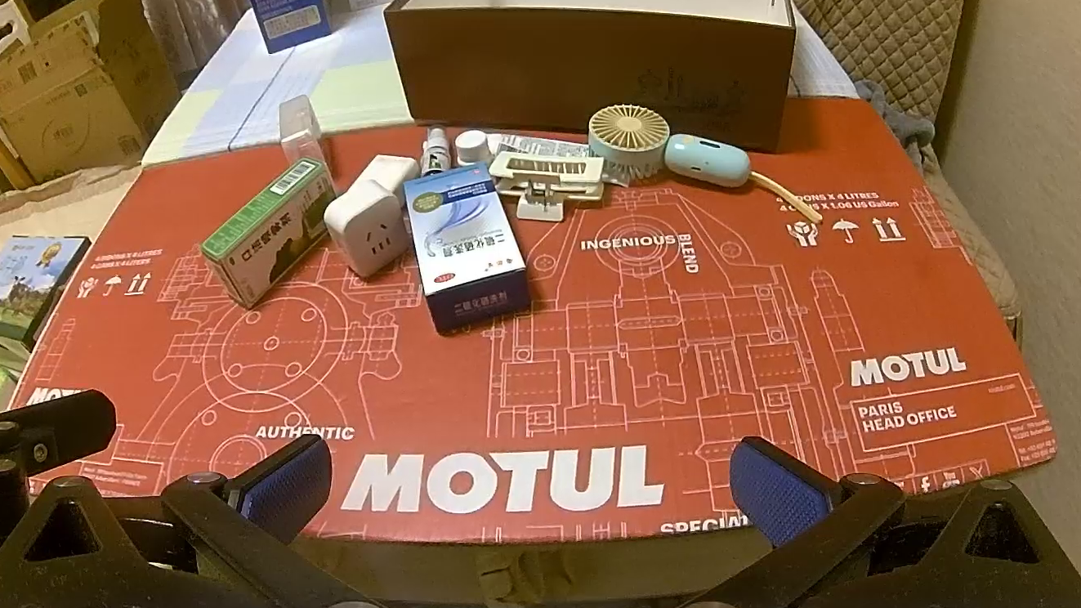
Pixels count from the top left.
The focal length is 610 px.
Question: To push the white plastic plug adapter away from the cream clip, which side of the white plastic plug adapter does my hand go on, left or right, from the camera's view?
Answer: Right.

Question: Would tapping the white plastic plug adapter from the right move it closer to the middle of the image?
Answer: No.

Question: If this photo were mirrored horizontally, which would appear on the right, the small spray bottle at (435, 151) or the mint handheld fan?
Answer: The small spray bottle.

